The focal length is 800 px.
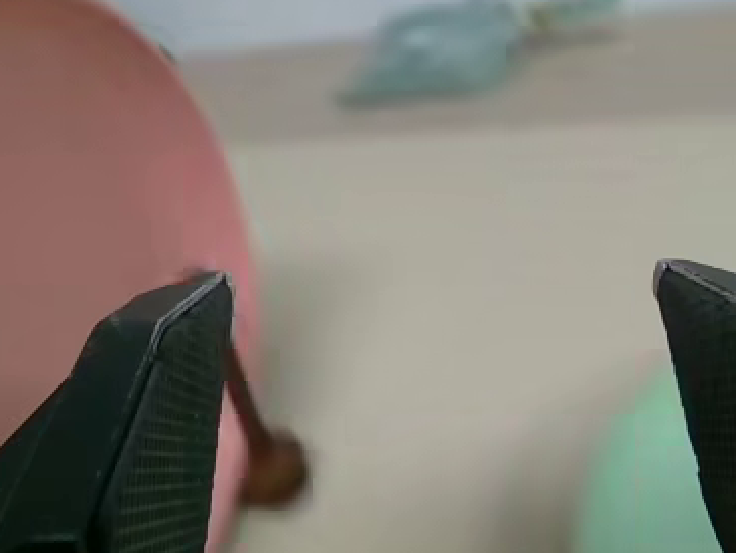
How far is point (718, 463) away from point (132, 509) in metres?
0.061

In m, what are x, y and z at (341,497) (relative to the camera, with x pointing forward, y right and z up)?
(0.282, -0.009, -0.078)

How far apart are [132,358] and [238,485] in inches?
8.42

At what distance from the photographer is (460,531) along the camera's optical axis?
0.840 ft

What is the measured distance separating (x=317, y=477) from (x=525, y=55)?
0.391 metres

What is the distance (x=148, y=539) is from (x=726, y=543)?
59 mm

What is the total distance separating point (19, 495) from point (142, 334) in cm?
2.0

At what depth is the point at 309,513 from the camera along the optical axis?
0.918ft

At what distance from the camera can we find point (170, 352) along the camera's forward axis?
0.078 m

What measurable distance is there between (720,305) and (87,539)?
0.066m

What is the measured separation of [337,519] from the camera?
274mm

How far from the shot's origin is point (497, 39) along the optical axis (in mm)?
568

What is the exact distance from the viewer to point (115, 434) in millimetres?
65

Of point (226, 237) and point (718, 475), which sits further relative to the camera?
point (226, 237)

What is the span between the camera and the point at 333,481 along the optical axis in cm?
28.9

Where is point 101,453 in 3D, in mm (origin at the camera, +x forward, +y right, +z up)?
(64, -21, -14)

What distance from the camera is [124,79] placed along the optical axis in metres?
0.229

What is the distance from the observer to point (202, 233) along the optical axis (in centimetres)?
26.8

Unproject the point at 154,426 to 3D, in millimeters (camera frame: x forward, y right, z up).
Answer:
(72, -19, -13)
